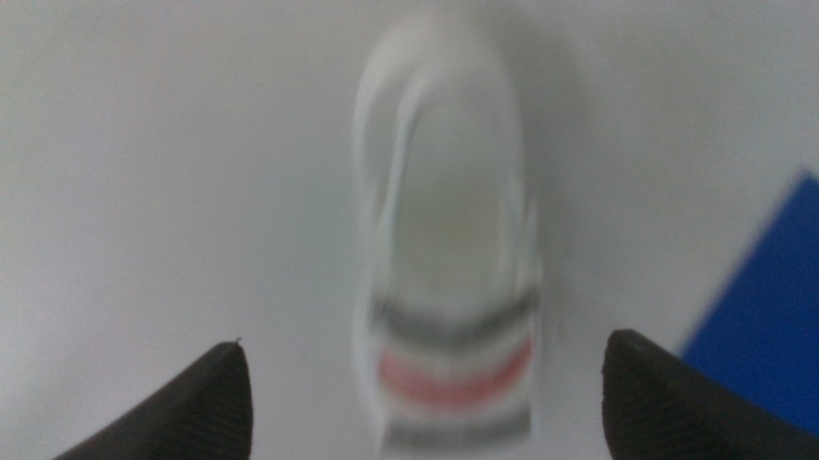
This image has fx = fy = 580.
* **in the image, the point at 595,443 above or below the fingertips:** below
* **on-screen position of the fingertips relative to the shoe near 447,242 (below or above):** below
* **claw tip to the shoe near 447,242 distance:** 0.062 m
